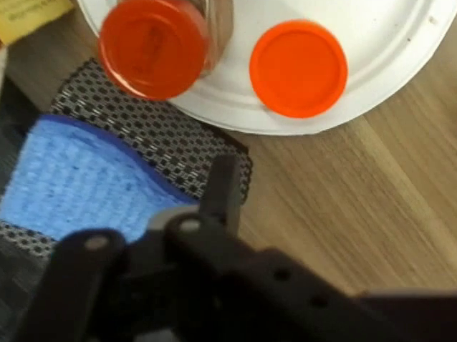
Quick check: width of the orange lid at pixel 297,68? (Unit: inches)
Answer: 1.9 inches
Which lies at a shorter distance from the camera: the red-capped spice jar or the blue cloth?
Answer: the red-capped spice jar
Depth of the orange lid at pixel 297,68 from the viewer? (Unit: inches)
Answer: 10.5 inches
